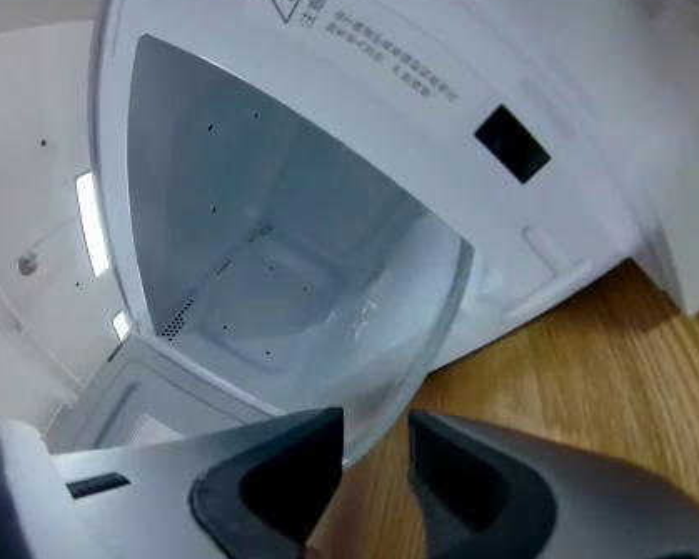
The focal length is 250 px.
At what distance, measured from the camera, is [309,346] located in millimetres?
346

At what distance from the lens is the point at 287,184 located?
1.144ft

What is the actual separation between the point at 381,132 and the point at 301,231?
0.349 metres

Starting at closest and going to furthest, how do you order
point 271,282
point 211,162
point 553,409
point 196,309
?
point 553,409
point 211,162
point 196,309
point 271,282

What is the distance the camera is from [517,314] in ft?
0.312

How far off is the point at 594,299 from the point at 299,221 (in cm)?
37.3

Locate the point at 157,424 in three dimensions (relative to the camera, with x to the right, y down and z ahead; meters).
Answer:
(-0.208, 0.151, 0.215)

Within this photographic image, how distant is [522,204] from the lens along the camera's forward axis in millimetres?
68

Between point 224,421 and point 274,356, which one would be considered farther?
point 274,356

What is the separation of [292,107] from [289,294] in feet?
1.082

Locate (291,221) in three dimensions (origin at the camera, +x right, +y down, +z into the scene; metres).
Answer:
(-0.093, -0.092, 0.394)

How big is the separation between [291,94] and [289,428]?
0.109 meters

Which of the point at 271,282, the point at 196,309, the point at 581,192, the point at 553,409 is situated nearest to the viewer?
the point at 581,192

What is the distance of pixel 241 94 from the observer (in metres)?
0.171

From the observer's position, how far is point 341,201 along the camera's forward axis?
13.72 inches

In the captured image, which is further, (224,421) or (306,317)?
(306,317)

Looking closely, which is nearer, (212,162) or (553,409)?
(553,409)

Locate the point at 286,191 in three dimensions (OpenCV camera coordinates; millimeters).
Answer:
(-93, -129, 357)

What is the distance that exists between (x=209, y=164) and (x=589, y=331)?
11.33 inches

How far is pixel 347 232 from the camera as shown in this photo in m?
0.382

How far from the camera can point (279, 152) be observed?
303mm

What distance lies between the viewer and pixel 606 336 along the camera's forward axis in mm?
73

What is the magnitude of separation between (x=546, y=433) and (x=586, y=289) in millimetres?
70
